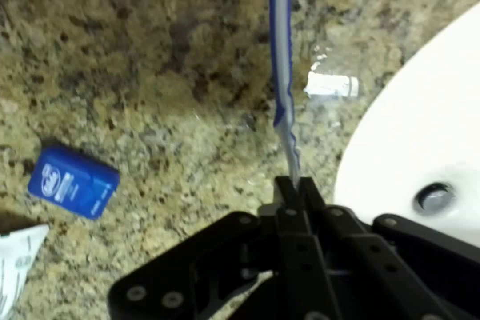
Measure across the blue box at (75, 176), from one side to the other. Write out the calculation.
Physical size ≈ 3.9 cm
Opposite edges: (61, 207), (85, 155)
Apparent size = sqrt((85 - 61)^2 + (207 - 155)^2) = 57 px
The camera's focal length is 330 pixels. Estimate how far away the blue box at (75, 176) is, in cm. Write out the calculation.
Distance = focal length * physical size / apparent size = 330 * 3.9 / 57 = 22.6 cm
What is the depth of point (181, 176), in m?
0.239
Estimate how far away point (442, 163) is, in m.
0.253
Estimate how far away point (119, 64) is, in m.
0.197
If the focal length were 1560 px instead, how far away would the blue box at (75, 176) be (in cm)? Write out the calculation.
Distance = focal length * physical size / apparent size = 1560 * 3.9 / 57 = 106.7 cm
